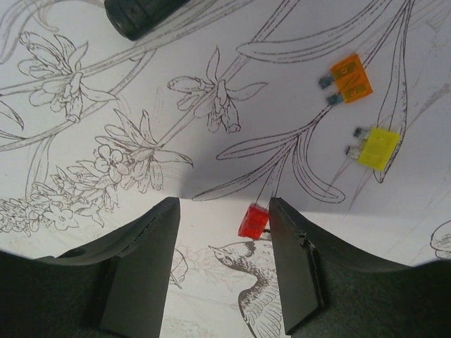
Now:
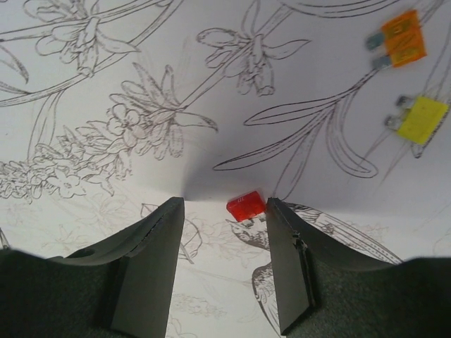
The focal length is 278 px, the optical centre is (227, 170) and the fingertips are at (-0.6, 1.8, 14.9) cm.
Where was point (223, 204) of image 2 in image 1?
[204, 232]
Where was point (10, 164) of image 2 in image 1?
[10, 201]
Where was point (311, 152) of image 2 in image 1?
[281, 181]
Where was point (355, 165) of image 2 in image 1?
[323, 192]
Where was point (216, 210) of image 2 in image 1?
[198, 237]
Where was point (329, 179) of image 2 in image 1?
[300, 205]
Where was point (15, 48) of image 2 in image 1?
[12, 101]
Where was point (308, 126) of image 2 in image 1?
[275, 158]
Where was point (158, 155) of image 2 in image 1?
[142, 189]
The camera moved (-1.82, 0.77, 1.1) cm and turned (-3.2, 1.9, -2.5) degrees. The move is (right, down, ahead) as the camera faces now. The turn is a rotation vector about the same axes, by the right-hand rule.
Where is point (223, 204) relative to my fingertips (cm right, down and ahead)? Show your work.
Match in image 1: (204, 232)
Lens distortion: small
Without the rotation = (204, 232) rotated by (3.2, -1.9, 2.5) degrees = (193, 215)
Disparity in x = 193 - 223 = -30 px
Pixels from centre = 193 - 227 = -34 px
Depth = (focal length * move right - pixels from centre * move ahead) / disparity = (278 * (-1.82) - (-34) * 1.1) / (-30) = (-505.96 - (-37.4)) / (-30) = -468.56 / (-30) = 15.6 cm
Right of the camera = (x - centre x) * depth / focal length = (223 - 227) * 15.6 / 278 = -0.2 cm
Down from the camera = (y - centre y) * depth / focal length = (204 - 170) * 15.6 / 278 = 1.9 cm
Offset = (right, down, depth) - fingertips = (-0.2, 1.9, 15.6) - (-0.6, 1.8, 14.9) = (0.4, 0.1, 0.7) cm
Would the fingertips close on that exact spot? yes
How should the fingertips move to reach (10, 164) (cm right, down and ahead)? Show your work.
Match in image 1: (10, 201)
Lens distortion: small
Without the rotation = (10, 201) rotated by (3.2, -1.9, 2.5) degrees = (-5, 176)
Disparity in x = -5 - 10 = -15 px
Pixels from centre = -5 - 227 = -232 px
Depth = (focal length * move right - pixels from centre * move ahead) / disparity = (278 * (-1.82) - (-232) * 1.1) / (-15) = (-505.96 - (-255.2)) / (-15) = -250.76 / (-15) = 16.7 cm
Right of the camera ≈ -13.3 cm
Down from the camera ≈ -0.4 cm
Offset = (right, down, depth) - fingertips = (-13.3, -0.4, 16.7) - (-0.6, 1.8, 14.9) = (-12.7, -2.2, 1.8) cm
Would the fingertips close on that exact spot? no
